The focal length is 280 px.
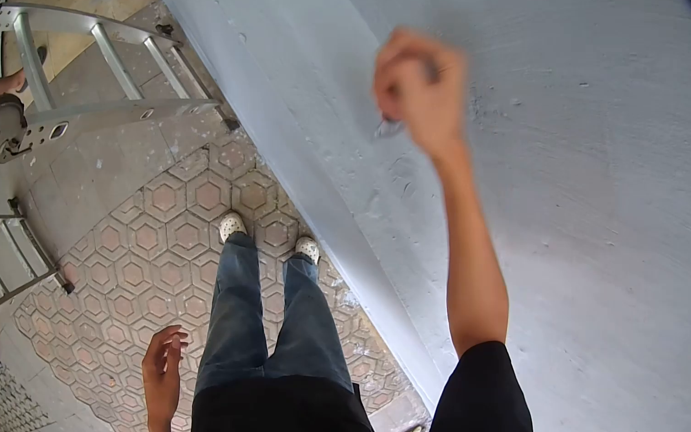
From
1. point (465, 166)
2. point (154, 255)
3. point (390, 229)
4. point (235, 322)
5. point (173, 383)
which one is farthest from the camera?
point (154, 255)

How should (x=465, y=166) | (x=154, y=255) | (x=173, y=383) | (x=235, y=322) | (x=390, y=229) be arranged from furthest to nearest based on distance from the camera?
(x=154, y=255), (x=235, y=322), (x=390, y=229), (x=173, y=383), (x=465, y=166)

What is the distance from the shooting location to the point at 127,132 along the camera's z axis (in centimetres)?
86.5

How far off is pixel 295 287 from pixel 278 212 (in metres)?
0.393

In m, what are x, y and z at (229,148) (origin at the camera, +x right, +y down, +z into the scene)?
(-0.468, -0.283, 1.062)

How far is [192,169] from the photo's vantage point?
102.5 cm

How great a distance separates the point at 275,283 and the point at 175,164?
2.287ft

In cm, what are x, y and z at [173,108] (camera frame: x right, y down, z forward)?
(-48.5, -32.2, 65.5)

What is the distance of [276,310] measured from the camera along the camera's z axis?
50.13 inches

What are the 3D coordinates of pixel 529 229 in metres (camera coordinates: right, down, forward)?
(0.234, 0.012, 0.300)

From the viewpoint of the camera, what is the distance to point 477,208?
0.830 feet

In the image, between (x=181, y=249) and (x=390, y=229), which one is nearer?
(x=390, y=229)

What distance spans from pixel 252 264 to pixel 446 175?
34.24 inches

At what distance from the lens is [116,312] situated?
970 millimetres

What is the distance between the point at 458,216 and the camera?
0.843ft

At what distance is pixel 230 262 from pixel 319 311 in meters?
0.433

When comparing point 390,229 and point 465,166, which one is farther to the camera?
point 390,229

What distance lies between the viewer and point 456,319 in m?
0.297

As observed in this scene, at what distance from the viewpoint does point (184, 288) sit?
43.34 inches

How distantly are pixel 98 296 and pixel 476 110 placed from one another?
5.192ft

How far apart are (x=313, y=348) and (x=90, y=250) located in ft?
3.824

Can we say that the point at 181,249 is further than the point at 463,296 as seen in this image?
Yes

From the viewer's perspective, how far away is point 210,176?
1070 mm
